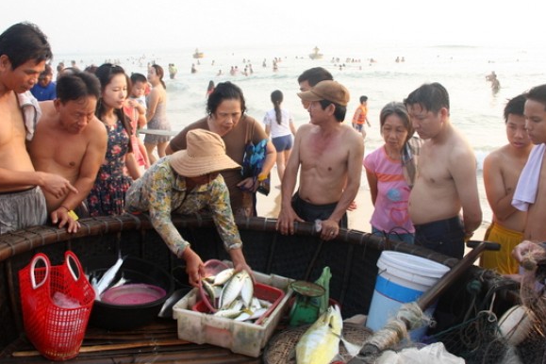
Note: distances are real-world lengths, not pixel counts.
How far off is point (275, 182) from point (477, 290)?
7.99m

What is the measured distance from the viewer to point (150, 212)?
12.5ft

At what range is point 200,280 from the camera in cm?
361

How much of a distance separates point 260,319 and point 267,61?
214 feet

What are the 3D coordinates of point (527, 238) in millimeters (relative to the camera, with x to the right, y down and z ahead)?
(1931, 426, 3726)

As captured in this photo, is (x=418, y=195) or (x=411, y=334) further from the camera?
(x=418, y=195)

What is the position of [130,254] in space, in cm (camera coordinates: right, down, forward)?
(-125, 63, 418)

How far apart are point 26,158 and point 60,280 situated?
970 mm

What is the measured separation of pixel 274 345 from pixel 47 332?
1546mm

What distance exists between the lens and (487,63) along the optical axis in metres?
54.9

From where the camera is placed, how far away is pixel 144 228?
4101mm

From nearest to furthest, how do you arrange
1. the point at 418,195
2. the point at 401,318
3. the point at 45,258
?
the point at 401,318, the point at 45,258, the point at 418,195

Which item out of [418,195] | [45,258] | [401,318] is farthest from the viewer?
[418,195]

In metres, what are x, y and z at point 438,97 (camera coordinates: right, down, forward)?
(1.34, -0.68, 3.93)

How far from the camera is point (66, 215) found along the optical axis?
12.2 ft

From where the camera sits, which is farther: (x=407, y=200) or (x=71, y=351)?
(x=407, y=200)

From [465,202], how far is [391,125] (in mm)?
984

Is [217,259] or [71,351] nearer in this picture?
[71,351]

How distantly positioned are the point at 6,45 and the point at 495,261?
4098 millimetres

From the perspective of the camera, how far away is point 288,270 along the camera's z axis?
4481 mm

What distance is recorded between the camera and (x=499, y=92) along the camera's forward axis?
36.2m

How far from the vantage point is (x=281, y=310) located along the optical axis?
3.71m

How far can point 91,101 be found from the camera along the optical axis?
11.9 ft
